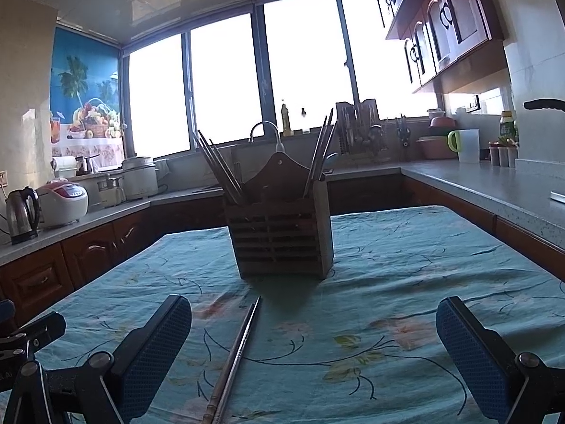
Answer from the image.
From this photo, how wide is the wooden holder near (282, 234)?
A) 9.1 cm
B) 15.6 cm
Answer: B) 15.6 cm
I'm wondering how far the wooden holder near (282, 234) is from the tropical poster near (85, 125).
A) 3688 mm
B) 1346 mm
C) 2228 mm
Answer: C) 2228 mm
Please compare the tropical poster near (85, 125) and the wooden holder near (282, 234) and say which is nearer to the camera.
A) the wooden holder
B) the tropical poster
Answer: A) the wooden holder
